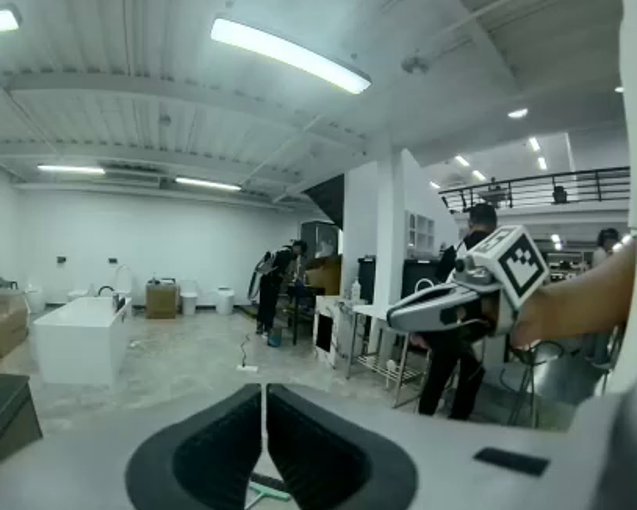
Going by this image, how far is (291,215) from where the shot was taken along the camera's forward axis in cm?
627.1

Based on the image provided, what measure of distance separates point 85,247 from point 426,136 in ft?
20.108

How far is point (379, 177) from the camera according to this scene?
9.650 feet

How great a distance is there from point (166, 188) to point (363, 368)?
16.034 feet

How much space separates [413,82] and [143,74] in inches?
101.72

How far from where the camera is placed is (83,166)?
249.0 cm

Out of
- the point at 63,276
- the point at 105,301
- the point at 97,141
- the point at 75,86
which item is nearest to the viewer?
the point at 75,86

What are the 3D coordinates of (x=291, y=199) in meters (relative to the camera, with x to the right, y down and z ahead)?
(-0.625, -1.376, 5.728)

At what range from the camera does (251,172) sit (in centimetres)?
399.7

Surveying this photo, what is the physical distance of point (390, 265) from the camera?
2787 mm

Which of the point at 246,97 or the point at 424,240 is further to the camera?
the point at 424,240

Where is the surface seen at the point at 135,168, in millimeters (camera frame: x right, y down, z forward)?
(-3306, -1706, 3404)

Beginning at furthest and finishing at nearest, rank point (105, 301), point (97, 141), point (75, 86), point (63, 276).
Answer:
point (63, 276) → point (97, 141) → point (105, 301) → point (75, 86)

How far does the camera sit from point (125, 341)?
84.56 inches

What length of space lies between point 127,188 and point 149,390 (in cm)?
402.8

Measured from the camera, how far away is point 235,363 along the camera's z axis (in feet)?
8.133

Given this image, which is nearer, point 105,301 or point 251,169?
point 105,301

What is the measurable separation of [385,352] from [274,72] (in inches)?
127.42

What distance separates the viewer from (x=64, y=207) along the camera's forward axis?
3.049 m

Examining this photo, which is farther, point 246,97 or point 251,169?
point 251,169

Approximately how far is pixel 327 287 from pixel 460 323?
11.486ft

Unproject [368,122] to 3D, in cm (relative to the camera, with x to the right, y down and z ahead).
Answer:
(67.8, -165.1, 282.6)

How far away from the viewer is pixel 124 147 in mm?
2698
